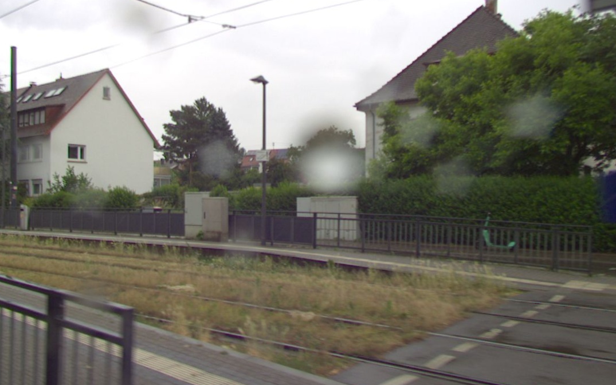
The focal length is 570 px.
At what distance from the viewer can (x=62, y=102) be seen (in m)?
46.1

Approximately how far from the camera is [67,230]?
71.0 feet

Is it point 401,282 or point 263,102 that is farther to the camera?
point 263,102

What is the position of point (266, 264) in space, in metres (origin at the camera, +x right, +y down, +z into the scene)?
(-0.96, 1.57, 12.85)

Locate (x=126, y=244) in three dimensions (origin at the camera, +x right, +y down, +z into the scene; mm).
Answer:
(-5214, 1471, 15960)

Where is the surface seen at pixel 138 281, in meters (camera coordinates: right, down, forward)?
(-3.19, 1.63, 10.46)

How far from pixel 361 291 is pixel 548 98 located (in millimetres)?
12093

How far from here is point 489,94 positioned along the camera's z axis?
65.6 ft

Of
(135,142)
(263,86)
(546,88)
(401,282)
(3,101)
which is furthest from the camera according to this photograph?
(135,142)

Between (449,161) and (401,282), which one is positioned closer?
(401,282)

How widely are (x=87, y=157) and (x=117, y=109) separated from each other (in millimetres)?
5159

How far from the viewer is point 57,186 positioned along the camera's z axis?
42.5m

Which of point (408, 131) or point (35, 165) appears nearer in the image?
point (408, 131)

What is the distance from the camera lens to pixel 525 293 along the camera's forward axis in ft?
32.4

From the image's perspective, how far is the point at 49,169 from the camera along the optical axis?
1656 inches

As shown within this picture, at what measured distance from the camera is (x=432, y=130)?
66.5ft

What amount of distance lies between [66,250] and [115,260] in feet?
11.4

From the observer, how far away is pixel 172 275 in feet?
38.3

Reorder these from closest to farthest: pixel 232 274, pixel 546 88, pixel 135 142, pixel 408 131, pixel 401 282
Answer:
pixel 401 282 → pixel 232 274 → pixel 546 88 → pixel 408 131 → pixel 135 142

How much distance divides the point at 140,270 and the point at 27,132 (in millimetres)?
37656

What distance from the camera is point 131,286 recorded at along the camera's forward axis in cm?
1020

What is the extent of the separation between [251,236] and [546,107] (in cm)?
950

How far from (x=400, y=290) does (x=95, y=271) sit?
631 centimetres
